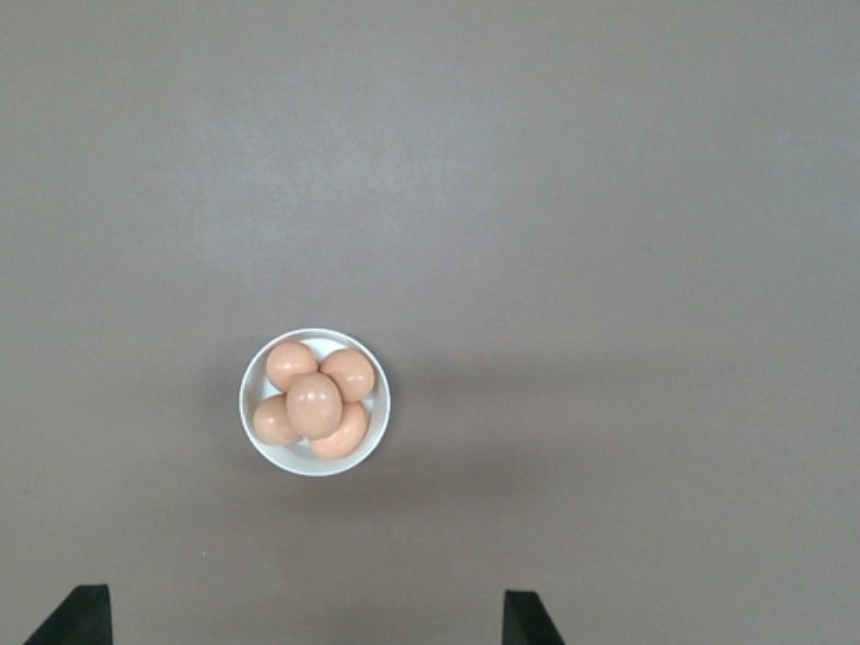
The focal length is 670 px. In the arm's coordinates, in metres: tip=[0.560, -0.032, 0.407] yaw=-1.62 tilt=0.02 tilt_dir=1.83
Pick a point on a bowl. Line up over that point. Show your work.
Bowl: at (293, 458)
Where the gripper would land: (346, 383)
Gap right in the picture ≈ -0.045 m
Gap up in the picture ≈ -0.063 m
Picture right, in the arm's axes = (cos(yaw), sin(yaw)) = (cos(-1.62), sin(-1.62)) = (-0.049, -0.999)
Picture up, in the arm's axes = (-sin(yaw), cos(yaw)) = (0.999, -0.049)
Move = gap right × picture right + gap up × picture up = -0.045 × (-0.049, -0.999) + (-0.063) × (0.999, -0.049) = (-0.061, 0.048) m
New position = tip + move = (0.560, -0.032) + (-0.061, 0.048) = (0.499, 0.016) m
Distance to move = √((-0.061)² + 0.048²) = 0.078 m
Already lined up (within 0.02 m)? 0.078 ≥ 0.02, so no
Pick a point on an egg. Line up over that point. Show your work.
Egg: at (312, 393)
Where the gripper would land: (346, 383)
Gap right in the picture ≈ -0.027 m
Gap up in the picture ≈ -0.006 m
Picture right, in the arm's axes = (cos(yaw), sin(yaw)) = (cos(-1.62), sin(-1.62)) = (-0.049, -0.999)
Picture up, in the arm's axes = (-sin(yaw), cos(yaw)) = (0.999, -0.049)
Move = gap right × picture right + gap up × picture up = -0.027 × (-0.049, -0.999) + (-0.006) × (0.999, -0.049) = (-0.005, 0.027) m
New position = tip + move = (0.560, -0.032) + (-0.005, 0.027) = (0.555, -0.005) m
Distance to move = √((-0.005)² + 0.027²) = 0.027 m
Already lined up (within 0.02 m)? 0.027 ≥ 0.02, so no
